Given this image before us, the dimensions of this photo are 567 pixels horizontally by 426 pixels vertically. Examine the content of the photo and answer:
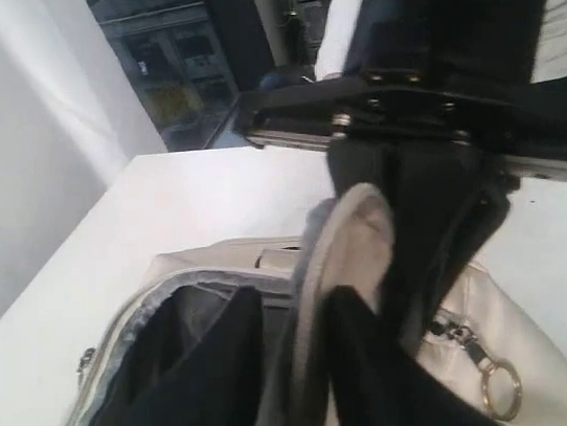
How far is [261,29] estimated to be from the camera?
2.383m

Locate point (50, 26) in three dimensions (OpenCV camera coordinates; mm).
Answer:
(-369, -296, 813)

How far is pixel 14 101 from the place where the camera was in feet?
2.522

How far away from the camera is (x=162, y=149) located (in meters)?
1.066

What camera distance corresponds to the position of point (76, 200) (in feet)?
2.855

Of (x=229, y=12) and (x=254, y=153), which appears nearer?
(x=254, y=153)

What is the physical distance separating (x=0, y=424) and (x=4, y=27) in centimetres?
54.2

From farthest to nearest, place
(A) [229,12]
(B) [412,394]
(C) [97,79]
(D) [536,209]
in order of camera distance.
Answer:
(A) [229,12] > (C) [97,79] > (D) [536,209] > (B) [412,394]

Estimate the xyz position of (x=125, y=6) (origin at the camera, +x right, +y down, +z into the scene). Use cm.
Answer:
(-78.5, -102.1, 252.5)

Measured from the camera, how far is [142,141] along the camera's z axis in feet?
3.277

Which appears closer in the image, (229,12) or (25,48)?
(25,48)

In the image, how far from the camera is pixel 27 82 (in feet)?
2.599

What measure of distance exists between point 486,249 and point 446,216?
1.378ft

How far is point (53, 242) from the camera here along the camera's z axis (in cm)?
82.7

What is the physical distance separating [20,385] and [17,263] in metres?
0.237

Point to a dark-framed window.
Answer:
(162, 63)

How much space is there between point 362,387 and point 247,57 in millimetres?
2529

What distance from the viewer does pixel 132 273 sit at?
0.683 metres
